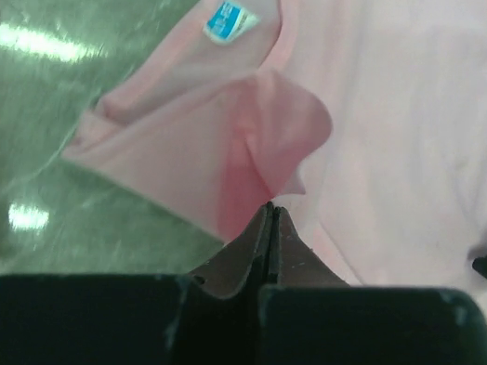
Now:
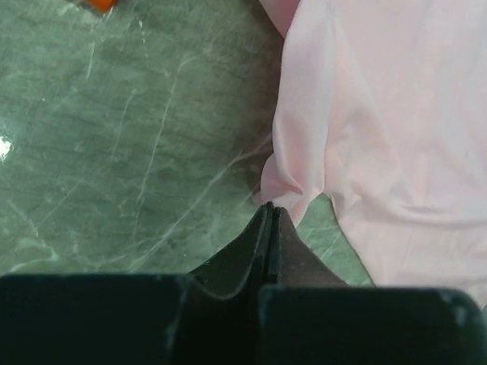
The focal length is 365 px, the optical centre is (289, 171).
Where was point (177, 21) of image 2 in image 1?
hidden
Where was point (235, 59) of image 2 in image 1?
hidden
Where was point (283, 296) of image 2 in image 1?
on the gripper
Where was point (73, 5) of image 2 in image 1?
out of view
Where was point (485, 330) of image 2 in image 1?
on the gripper
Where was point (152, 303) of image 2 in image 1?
on the gripper
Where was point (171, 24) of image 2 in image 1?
hidden
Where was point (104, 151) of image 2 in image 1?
out of view
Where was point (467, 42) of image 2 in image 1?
[400, 145]
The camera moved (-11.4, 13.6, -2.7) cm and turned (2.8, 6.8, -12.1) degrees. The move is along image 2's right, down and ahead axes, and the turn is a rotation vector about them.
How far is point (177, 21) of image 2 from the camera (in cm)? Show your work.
Match in image 1: hidden, so can't triangulate
Depth: about 21.7 cm
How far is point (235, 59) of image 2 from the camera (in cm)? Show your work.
Match in image 1: hidden, so can't triangulate
Depth: about 24.1 cm
